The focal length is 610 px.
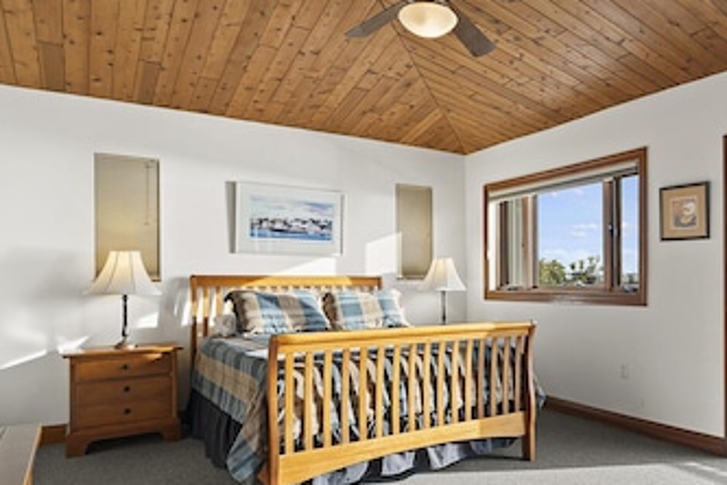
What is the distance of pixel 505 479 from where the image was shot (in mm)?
3297

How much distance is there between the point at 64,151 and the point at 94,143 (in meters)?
0.20

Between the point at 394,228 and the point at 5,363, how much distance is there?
311 cm

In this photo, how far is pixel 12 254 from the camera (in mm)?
4757

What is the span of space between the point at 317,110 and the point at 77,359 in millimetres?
2546

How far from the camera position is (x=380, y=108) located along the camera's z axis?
5.31m

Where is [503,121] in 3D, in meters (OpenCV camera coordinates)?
(1.24, -1.04, 5.33)

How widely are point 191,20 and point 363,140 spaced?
2.02 m

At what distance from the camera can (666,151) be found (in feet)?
13.4

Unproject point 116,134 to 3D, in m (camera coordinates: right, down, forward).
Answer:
(-1.73, -0.75, 5.07)

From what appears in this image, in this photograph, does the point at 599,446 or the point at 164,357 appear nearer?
the point at 599,446

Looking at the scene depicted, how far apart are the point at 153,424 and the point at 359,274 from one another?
6.86 feet

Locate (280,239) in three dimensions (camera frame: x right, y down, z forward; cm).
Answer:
(-65, 0, 545)

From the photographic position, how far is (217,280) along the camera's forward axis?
17.0 ft

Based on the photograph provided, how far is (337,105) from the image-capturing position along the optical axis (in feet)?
17.3

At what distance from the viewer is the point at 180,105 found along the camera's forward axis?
519 cm

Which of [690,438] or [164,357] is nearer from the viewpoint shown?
[690,438]

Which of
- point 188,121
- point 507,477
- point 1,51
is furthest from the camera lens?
point 188,121

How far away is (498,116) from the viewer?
5.26 meters

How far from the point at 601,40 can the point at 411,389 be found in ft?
8.08

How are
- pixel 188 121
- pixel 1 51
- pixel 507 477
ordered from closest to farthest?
pixel 507 477 → pixel 1 51 → pixel 188 121

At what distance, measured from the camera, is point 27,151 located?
485cm

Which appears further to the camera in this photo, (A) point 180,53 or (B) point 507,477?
(A) point 180,53
